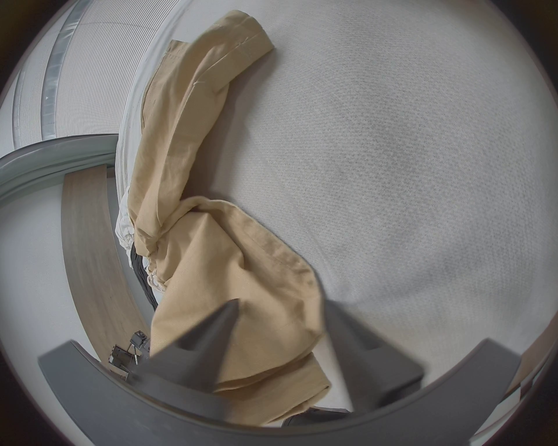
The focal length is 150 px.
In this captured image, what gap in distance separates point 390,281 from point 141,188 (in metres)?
0.27

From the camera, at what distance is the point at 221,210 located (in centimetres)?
11.1

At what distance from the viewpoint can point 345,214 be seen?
7.0 centimetres

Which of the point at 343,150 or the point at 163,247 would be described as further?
the point at 163,247

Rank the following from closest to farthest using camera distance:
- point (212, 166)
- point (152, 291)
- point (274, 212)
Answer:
point (274, 212)
point (212, 166)
point (152, 291)

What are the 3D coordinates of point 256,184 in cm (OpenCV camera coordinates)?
(-1.4, -2.5, 9.5)

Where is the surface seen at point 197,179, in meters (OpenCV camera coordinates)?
(-0.076, -0.041, 0.128)

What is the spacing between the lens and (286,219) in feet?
0.29

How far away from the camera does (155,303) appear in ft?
1.22

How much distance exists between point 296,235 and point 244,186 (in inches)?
1.91

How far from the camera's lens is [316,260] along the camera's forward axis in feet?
0.28

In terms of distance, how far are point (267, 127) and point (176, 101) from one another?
6.9 cm

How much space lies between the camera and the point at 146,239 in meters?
0.16

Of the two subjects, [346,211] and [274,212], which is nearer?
[346,211]

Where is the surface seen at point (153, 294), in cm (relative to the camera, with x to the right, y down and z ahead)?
(-39.8, 22.5, 36.6)

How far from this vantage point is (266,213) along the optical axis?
0.10m

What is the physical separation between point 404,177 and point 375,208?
0.062 feet

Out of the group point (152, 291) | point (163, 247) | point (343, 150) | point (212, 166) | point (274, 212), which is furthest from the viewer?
point (152, 291)

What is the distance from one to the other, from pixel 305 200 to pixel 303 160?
0.02m

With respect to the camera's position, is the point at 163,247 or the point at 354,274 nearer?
the point at 354,274

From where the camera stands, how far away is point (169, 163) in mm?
79

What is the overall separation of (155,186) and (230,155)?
0.06 meters

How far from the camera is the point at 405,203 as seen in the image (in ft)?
0.17
